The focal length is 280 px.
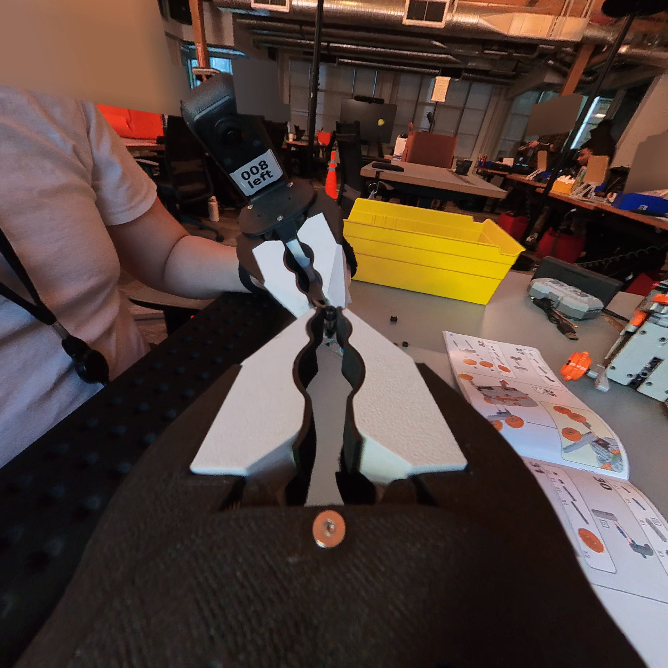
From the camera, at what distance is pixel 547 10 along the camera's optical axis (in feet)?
14.532

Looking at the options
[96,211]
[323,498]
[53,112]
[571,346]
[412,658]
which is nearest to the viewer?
[412,658]

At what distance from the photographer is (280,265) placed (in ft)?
0.674

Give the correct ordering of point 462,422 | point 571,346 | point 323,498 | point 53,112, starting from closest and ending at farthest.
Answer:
point 462,422 → point 323,498 → point 53,112 → point 571,346

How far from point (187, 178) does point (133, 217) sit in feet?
7.642

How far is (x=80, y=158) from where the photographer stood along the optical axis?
27.0 centimetres

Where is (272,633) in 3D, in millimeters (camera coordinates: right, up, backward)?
(-9, -42, -39)

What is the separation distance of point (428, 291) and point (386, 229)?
130 mm

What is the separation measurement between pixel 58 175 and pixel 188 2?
306.79 inches

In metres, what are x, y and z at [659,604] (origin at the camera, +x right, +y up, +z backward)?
(0.190, -0.158, -0.164)

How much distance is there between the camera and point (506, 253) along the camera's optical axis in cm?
41.7

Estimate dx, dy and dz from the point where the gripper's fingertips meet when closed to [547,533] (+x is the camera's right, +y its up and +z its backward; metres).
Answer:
(0.042, -0.051, 0.100)

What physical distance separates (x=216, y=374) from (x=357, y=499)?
0.504ft

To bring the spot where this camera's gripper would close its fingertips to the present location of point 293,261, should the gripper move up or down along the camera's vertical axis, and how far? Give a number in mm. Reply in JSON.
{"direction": "up", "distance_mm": 44}

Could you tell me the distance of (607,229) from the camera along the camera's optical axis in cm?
269.9

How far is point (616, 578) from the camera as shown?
0.564 feet

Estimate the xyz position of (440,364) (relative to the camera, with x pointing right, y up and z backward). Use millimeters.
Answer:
(126, -36, -332)

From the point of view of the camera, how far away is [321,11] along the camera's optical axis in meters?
1.966

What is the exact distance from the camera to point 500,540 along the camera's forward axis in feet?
0.170

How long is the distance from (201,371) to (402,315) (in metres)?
0.283

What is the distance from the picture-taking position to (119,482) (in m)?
0.168

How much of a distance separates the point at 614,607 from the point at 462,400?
0.662ft

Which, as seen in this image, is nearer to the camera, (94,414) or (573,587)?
(573,587)

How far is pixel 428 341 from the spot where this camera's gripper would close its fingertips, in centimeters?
25.0

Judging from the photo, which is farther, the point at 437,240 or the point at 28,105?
the point at 437,240

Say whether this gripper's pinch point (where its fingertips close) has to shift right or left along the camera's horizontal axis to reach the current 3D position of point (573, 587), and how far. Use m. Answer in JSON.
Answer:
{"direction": "right", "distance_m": 0.041}

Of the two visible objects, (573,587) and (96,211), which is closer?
(573,587)
